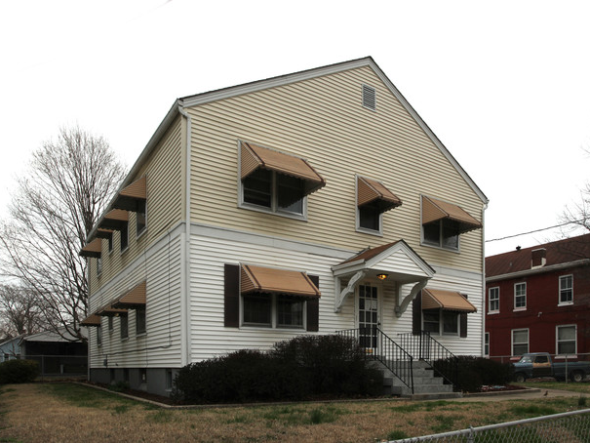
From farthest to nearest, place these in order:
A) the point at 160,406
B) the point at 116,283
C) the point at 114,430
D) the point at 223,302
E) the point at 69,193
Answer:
the point at 69,193 → the point at 116,283 → the point at 223,302 → the point at 160,406 → the point at 114,430

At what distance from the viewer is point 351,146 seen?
1742 centimetres

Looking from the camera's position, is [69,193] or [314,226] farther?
[69,193]

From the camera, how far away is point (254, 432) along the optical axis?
772 centimetres

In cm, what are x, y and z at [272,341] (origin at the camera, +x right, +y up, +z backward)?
(-56, -297, -1435)

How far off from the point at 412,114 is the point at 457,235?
14.6ft

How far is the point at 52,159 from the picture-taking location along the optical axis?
32.8 metres

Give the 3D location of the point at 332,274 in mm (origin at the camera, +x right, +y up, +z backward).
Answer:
(1027, -1474, -16017)

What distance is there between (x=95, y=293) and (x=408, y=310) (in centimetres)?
1446

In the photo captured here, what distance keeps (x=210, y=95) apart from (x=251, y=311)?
5.48m

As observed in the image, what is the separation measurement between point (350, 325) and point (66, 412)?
8009 millimetres

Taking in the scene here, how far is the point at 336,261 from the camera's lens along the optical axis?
53.2 feet

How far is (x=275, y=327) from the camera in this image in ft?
47.4

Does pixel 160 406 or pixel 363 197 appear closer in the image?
pixel 160 406

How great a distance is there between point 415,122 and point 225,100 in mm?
7698

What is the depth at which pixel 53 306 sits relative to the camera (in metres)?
31.8

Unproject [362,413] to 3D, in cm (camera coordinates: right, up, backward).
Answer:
(114, -326, -983)

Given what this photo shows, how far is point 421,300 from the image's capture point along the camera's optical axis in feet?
59.1

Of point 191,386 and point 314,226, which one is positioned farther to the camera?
point 314,226

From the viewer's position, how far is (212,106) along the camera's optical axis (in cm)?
1445

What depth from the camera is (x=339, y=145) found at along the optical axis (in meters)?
17.1

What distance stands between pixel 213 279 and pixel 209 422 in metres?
5.29

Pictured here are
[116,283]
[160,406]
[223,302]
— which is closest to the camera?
[160,406]
